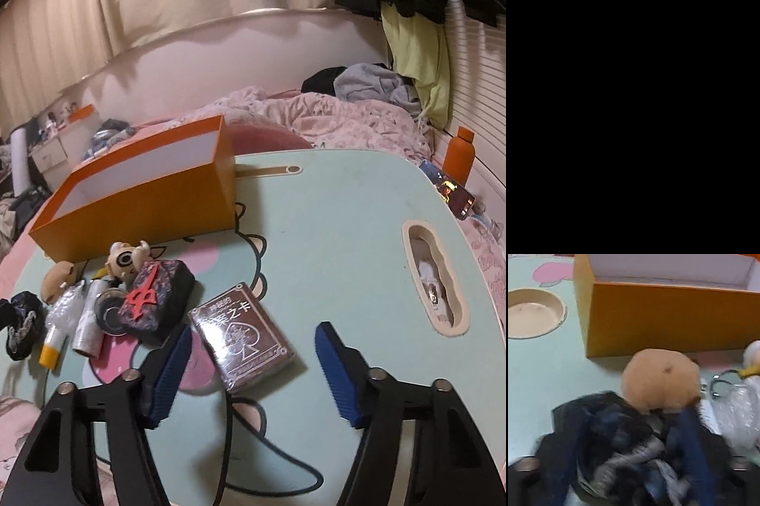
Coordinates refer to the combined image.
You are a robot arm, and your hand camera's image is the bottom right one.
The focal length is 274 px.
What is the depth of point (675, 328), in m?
0.21
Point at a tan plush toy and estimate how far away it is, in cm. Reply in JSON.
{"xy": [661, 380], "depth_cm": 16.2}
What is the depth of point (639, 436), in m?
0.12
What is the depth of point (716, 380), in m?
0.22
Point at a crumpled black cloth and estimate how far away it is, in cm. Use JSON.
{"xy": [628, 458], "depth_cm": 10.9}
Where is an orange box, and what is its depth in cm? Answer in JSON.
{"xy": [690, 312], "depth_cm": 20.7}
